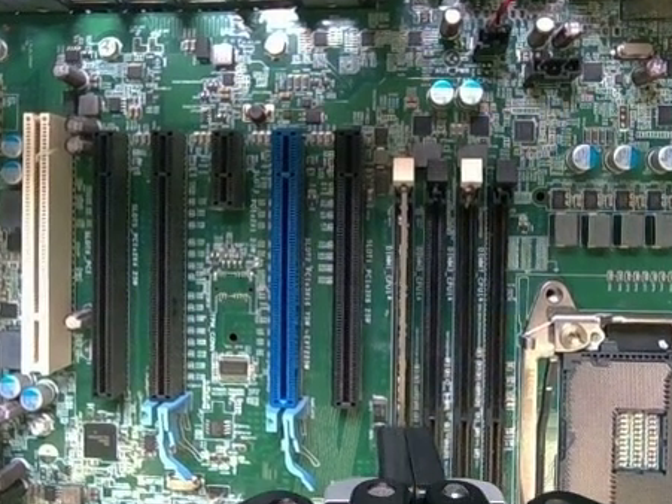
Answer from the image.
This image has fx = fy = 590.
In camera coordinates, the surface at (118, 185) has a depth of 20.1cm.
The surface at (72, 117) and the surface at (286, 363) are 10.9cm apart.
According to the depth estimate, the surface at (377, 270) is 19.7cm from the camera.
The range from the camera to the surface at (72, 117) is 19.7cm.
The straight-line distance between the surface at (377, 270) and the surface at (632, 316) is 8.4cm.
